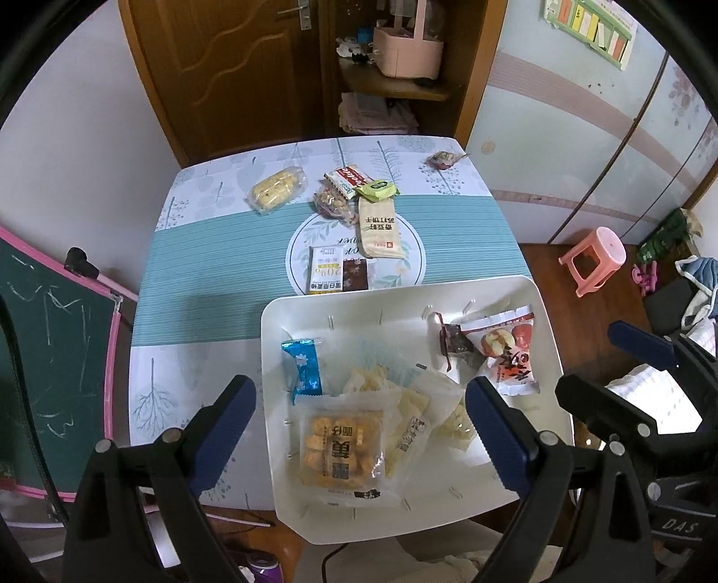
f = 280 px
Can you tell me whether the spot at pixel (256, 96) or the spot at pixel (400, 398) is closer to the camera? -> The spot at pixel (400, 398)
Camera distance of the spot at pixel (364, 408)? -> 0.269 m
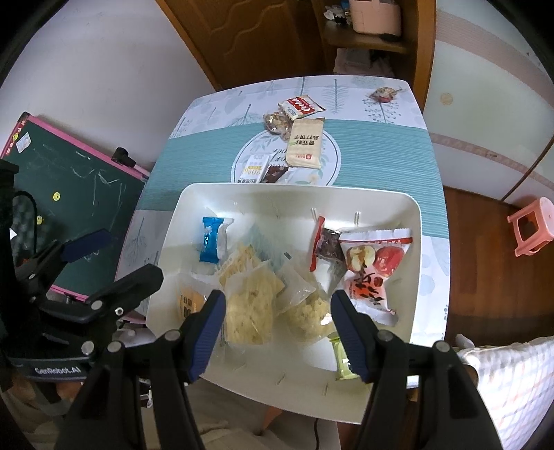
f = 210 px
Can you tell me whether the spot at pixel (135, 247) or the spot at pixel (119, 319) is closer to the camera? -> The spot at pixel (119, 319)
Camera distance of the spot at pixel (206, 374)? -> 0.199 m
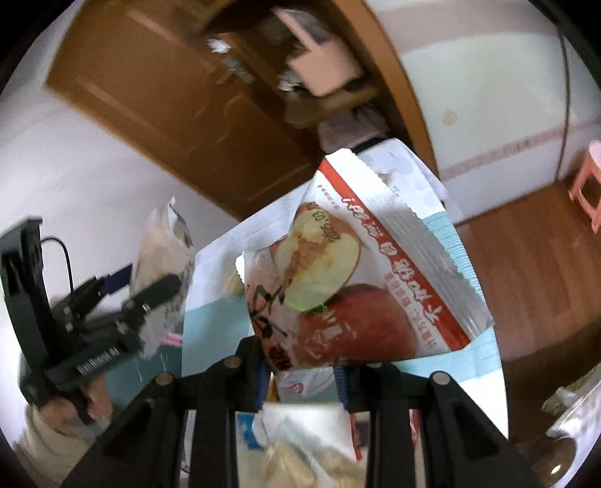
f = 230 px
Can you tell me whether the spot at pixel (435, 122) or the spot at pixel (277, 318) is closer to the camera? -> The spot at pixel (277, 318)
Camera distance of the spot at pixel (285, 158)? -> 1.279 m
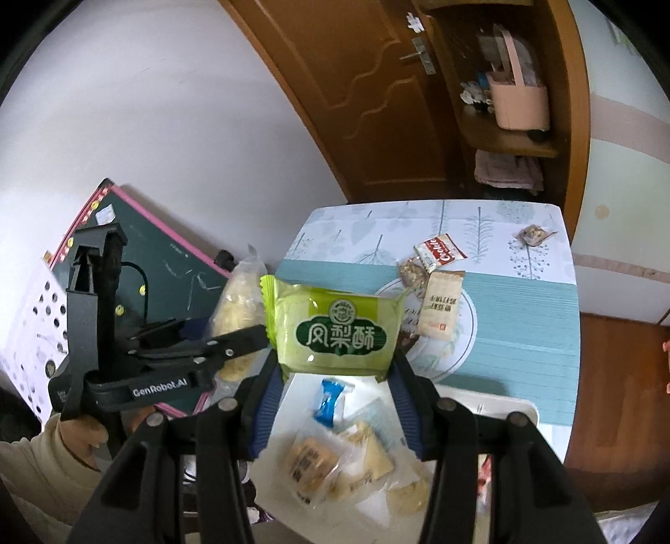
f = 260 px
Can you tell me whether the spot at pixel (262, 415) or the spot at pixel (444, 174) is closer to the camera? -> The spot at pixel (262, 415)
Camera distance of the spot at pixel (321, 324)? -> 0.102 m
